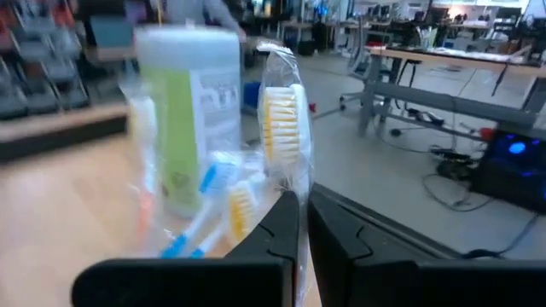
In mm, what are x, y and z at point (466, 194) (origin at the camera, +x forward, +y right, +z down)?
(1919, 1347, 281)

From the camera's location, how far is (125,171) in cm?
43.0

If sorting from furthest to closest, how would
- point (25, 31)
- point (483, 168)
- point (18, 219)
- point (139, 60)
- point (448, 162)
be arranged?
1. point (448, 162)
2. point (483, 168)
3. point (25, 31)
4. point (18, 219)
5. point (139, 60)

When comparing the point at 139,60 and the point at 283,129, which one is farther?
the point at 139,60

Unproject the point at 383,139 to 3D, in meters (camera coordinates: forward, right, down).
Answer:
(2.697, 1.069, -0.151)

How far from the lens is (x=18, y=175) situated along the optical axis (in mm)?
408

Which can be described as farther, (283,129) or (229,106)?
(229,106)

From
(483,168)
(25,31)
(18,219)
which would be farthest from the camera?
(483,168)

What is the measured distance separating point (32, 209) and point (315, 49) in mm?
5826

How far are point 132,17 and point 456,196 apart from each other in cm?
267.8

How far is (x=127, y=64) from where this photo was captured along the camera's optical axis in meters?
2.151

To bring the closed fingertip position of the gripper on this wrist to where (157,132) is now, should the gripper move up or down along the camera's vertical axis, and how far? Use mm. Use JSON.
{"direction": "up", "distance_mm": 34}

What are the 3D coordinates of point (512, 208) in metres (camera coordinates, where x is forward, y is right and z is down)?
(1.802, 1.572, 0.354)

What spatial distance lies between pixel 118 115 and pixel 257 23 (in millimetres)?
4640

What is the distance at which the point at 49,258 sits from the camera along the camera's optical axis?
281 mm

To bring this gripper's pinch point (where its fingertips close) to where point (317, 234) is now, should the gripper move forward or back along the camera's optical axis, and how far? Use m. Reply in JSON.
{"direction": "back", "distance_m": 0.026}

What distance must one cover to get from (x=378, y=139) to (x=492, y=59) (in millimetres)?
1060

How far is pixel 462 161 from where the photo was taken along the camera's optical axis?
2263mm

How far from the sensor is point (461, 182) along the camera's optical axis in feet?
6.771

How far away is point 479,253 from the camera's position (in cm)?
118.5

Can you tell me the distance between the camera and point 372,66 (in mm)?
2514

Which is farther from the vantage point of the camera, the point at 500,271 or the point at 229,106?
the point at 229,106

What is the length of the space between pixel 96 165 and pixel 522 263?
20.30 inches

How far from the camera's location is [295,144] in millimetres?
114

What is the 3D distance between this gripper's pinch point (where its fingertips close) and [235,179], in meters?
0.051

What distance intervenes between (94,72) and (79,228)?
2119mm

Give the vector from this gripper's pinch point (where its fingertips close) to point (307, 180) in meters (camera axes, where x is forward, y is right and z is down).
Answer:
(0.001, 0.003, -0.008)
